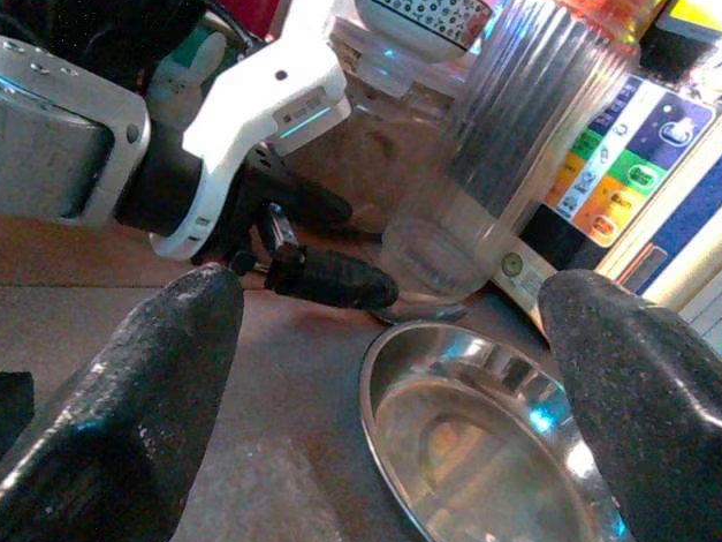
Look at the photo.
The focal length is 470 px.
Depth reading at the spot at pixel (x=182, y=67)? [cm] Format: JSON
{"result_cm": 33.9}
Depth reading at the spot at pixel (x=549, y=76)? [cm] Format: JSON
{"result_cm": 29.6}
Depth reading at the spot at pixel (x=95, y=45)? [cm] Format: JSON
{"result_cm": 26.3}
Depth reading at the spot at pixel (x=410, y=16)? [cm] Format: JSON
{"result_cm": 30.5}
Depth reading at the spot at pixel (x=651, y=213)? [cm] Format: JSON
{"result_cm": 29.5}
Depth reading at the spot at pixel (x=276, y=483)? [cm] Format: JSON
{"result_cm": 17.6}
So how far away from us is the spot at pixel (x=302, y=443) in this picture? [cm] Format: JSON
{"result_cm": 21.0}
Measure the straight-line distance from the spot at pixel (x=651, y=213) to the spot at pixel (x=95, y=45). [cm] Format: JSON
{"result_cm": 35.2}
